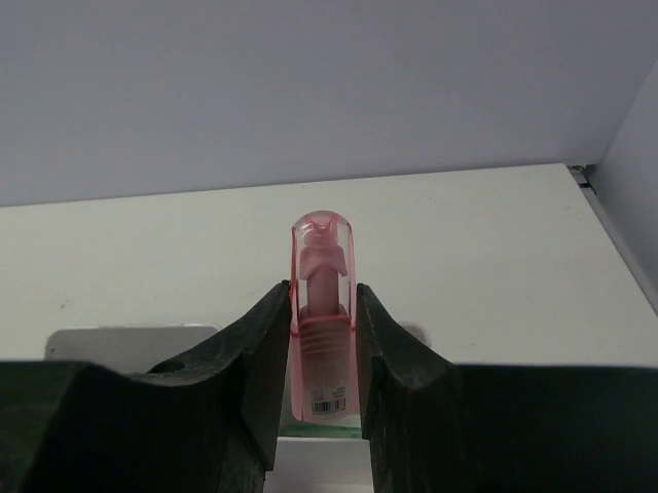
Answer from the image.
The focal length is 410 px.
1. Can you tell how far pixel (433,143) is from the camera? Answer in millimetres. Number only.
428
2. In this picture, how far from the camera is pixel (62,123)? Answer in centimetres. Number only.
39.0
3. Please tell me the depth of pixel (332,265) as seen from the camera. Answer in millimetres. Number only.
137
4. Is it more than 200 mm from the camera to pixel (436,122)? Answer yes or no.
yes
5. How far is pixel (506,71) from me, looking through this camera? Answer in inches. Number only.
14.4
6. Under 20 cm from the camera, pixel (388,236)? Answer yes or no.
no
